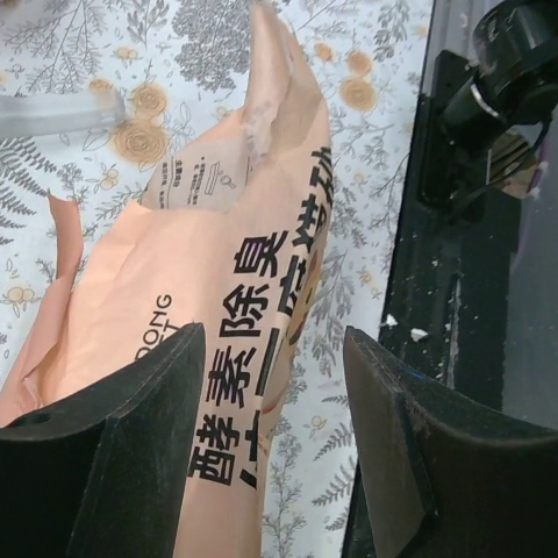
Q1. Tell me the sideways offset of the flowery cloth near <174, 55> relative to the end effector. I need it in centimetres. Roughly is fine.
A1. 9 cm to the left.

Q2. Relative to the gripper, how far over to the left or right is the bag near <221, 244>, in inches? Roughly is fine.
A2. 1 in to the left.

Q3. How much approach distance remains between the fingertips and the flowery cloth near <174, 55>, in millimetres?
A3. ~334 mm.

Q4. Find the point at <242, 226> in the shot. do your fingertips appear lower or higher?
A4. Lower.

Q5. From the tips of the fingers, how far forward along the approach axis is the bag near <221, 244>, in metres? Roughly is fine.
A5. ~0.06 m.

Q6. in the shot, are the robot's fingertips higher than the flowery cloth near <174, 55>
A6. No.

